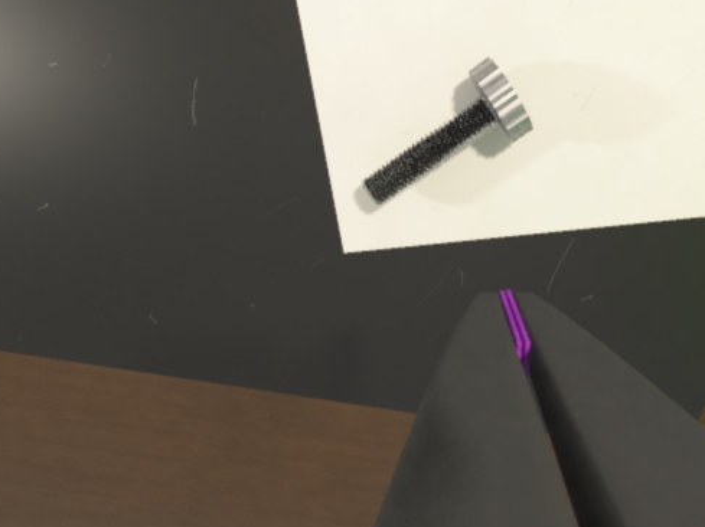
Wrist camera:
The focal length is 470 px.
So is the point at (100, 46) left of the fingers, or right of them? left
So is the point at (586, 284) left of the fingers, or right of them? right
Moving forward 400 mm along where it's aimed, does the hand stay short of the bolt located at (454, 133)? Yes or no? No
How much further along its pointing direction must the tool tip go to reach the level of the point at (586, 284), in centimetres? 21.0
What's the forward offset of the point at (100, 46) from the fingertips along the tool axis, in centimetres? 20.6
